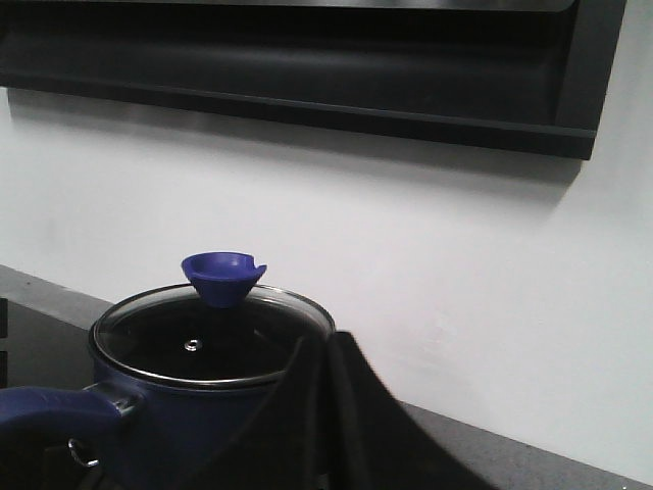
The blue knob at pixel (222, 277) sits 37.7 cm from the camera.
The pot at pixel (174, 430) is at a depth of 29.5 cm.
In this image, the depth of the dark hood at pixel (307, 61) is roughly 56.6 cm.
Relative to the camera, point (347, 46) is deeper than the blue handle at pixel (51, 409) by 29.6 cm.
